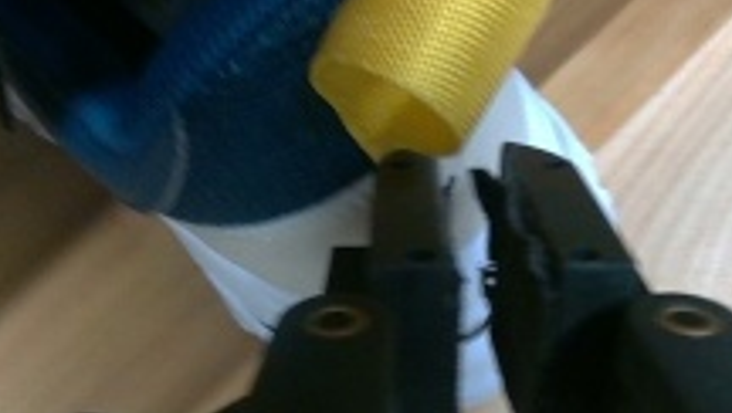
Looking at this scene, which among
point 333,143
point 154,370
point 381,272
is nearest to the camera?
point 381,272

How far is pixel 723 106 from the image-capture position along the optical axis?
0.596 ft

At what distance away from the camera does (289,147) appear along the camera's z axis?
128 millimetres

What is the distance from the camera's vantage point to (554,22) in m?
0.192

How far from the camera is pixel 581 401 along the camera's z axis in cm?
8.5

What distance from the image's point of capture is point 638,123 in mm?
184

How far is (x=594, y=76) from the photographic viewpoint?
0.606 feet

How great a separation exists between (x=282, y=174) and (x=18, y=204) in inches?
4.13

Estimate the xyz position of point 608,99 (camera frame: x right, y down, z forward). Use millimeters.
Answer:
(61, -27, 182)

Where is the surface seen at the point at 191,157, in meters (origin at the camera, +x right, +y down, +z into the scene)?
(-0.031, -0.009, 0.135)

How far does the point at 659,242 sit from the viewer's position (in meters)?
0.174

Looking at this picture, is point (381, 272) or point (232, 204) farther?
point (232, 204)

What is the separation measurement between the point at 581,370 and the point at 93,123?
9.5 cm

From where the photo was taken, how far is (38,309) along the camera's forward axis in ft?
0.624

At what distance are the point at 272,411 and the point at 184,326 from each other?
12.3 centimetres

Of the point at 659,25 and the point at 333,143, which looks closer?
the point at 333,143

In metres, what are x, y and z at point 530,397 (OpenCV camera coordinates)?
(0.020, 0.023, 0.087)

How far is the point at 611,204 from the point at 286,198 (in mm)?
88

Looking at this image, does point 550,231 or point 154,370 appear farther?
point 154,370

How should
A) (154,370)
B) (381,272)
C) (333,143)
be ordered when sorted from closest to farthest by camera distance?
(381,272) < (333,143) < (154,370)

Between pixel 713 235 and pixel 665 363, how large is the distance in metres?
0.119

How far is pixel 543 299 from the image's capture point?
8.3cm

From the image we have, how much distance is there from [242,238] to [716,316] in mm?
87
